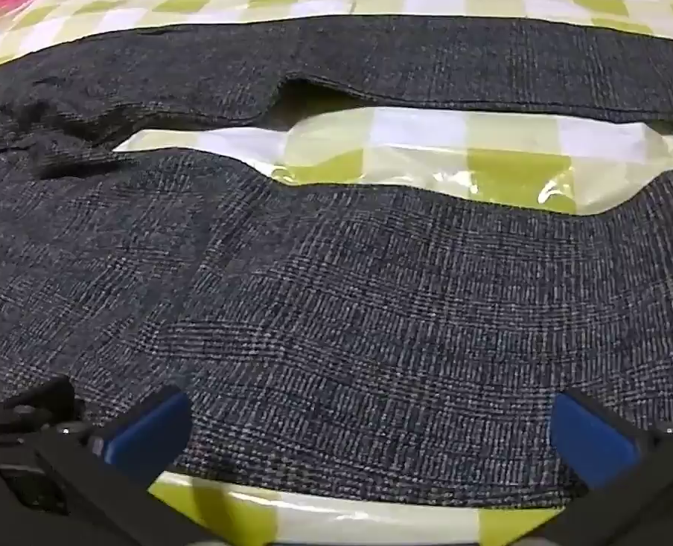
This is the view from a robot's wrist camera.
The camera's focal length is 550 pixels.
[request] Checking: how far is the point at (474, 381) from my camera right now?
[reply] 0.191 m
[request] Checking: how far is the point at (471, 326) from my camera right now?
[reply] 0.211 m
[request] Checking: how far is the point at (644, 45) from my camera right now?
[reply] 0.354 m
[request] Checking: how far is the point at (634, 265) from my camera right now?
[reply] 0.206 m
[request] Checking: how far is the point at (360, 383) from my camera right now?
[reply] 0.192 m
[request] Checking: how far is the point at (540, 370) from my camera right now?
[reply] 0.190 m
